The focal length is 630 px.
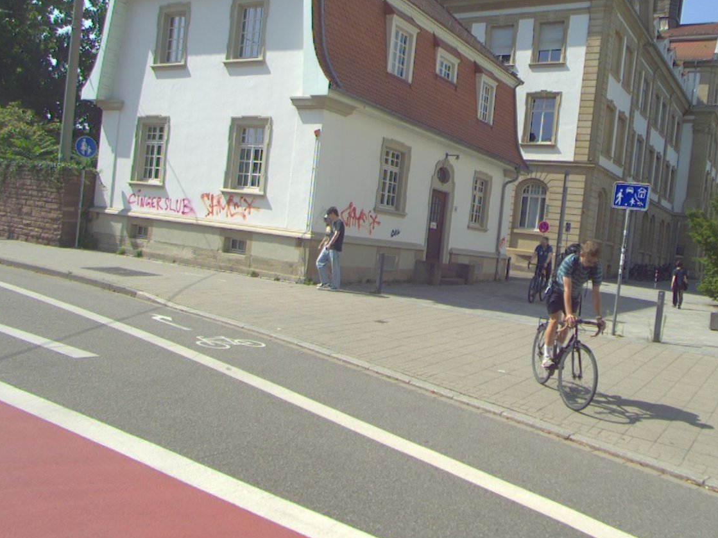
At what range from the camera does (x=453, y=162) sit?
20.3 m

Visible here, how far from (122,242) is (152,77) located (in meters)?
4.64

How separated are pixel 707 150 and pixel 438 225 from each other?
4266cm

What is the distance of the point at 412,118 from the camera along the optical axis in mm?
17214

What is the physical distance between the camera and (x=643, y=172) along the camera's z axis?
42657 mm

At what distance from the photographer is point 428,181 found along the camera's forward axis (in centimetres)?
1914

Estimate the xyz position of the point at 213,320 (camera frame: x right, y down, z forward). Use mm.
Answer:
(-2233, 777, 10341)

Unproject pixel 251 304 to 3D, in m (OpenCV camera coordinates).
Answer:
(-1.92, 0.62, 11.88)

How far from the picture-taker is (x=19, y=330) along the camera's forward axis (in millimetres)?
7816

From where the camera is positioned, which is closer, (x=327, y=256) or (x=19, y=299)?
(x=19, y=299)

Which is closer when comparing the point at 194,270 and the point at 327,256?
the point at 327,256

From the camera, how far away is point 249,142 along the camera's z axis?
17134 mm

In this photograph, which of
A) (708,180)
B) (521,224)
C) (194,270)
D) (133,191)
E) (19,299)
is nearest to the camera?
(19,299)

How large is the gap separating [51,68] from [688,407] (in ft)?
93.0

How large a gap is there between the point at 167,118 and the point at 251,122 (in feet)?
10.7

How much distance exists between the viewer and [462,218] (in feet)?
69.4

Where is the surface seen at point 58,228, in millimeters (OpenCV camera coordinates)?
(-8749, -1157, 19922)

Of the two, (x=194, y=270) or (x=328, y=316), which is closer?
(x=328, y=316)

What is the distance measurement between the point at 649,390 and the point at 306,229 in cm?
949

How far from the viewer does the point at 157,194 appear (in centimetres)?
1868

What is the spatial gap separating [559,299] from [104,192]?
54.4ft

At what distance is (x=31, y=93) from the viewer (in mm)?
27682

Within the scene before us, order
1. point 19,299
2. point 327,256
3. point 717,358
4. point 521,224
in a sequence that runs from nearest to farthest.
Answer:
point 717,358
point 19,299
point 327,256
point 521,224
